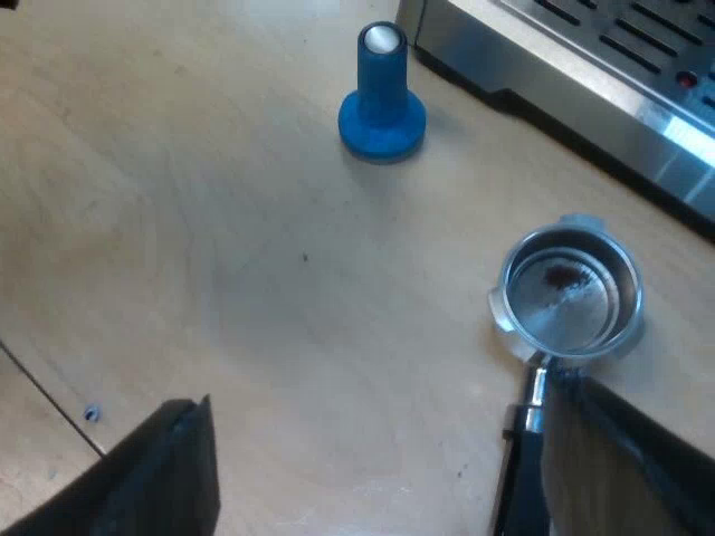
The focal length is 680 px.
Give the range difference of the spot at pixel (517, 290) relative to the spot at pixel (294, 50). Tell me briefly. Roughly -12.7cm.
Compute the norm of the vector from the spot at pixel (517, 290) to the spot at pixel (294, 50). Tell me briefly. Estimated: 22.7cm.
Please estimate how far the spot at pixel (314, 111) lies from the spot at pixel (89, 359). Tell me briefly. roughly 19.0cm
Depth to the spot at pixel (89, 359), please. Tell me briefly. Approximately 34.5cm.
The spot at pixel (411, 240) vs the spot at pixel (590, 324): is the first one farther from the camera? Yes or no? yes
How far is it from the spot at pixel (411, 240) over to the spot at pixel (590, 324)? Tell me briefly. About 11.1cm.
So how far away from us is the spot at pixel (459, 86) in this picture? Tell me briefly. Estimated at 41.8cm.
